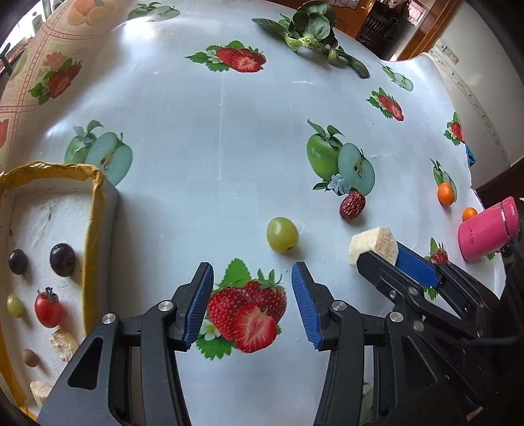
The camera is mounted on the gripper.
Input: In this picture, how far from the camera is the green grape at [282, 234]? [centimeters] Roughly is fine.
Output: 15
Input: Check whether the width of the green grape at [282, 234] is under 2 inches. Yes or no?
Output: yes
